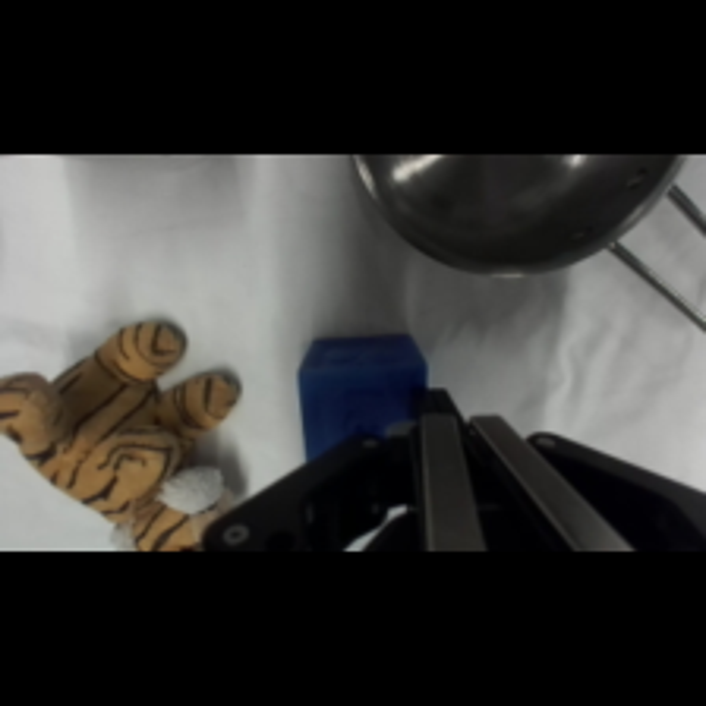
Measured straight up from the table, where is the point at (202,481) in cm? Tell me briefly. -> It's 3.9 cm up.
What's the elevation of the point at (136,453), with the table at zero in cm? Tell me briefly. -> Its height is 6.5 cm.
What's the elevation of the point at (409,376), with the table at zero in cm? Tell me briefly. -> It's 5.5 cm up.
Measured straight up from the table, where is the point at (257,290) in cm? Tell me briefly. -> It's 0.0 cm up.
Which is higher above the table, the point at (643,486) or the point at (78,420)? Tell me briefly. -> It's the point at (643,486).
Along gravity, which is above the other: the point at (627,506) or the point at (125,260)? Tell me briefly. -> It's the point at (627,506).
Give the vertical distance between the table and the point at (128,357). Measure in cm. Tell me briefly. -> Its height is 2.3 cm.
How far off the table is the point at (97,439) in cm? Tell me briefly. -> Its height is 5.4 cm.
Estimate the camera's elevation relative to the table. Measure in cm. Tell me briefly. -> It's 21.2 cm up.
